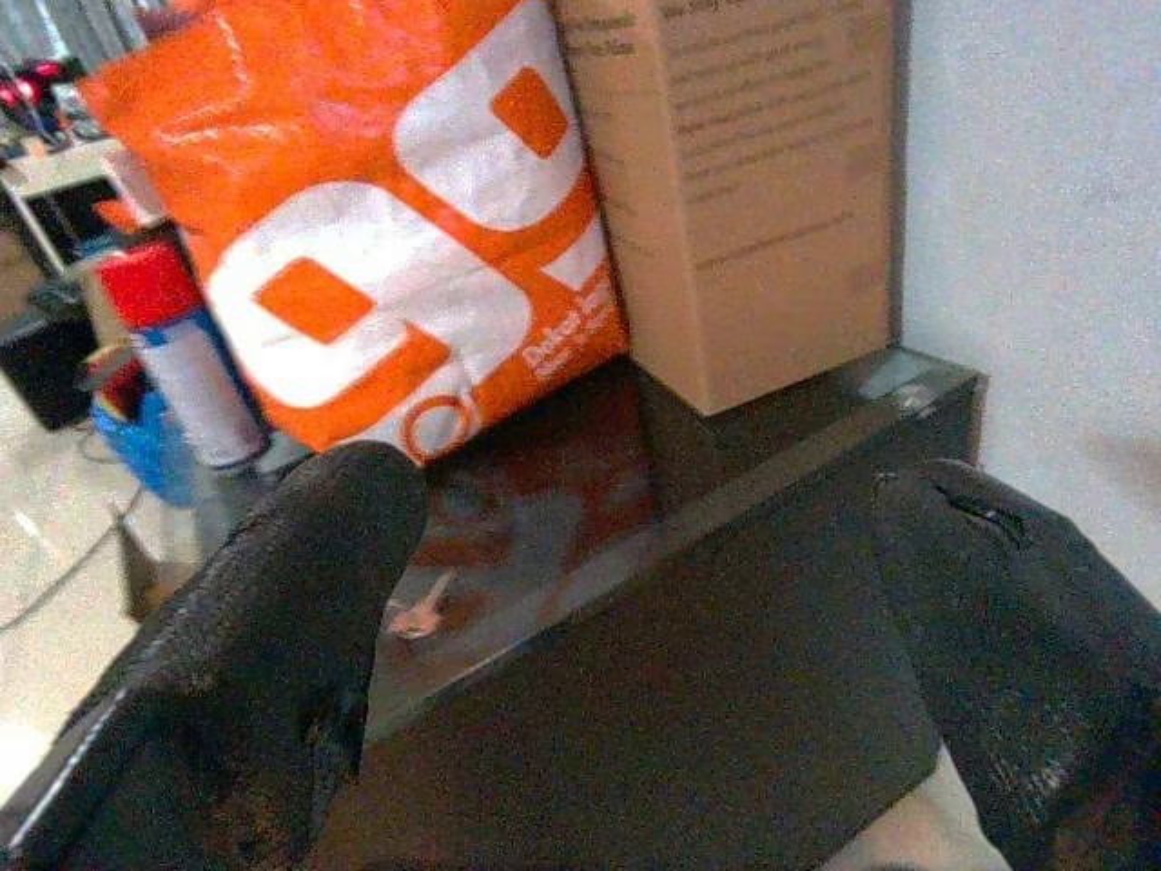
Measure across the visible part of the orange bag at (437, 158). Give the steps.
True size ~ 30.1 cm
Edge pixels: (204, 292), (569, 83)
Size in pixels = sqrt((569 - 204)**2 + (292 - 83)**2) = 421 px
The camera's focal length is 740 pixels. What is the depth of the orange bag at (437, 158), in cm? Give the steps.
Depth = focal length * true size / size in pixels = 740 * 30.1 / 421 = 52.9 cm
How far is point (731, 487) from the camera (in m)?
0.50
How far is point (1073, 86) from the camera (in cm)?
42.8
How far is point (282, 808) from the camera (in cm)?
6.5
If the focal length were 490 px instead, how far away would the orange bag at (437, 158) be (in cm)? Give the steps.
Depth = focal length * true size / size in pixels = 490 * 30.1 / 421 = 35.0 cm
